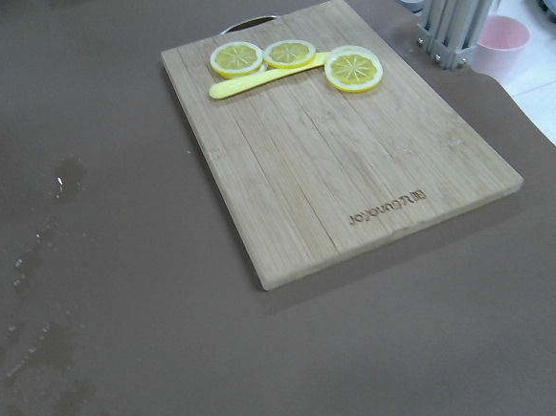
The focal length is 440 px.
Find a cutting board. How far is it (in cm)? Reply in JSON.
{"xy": [326, 166], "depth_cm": 40.1}
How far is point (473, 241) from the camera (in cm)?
36.6
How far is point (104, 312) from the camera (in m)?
0.356
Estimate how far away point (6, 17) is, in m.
0.631
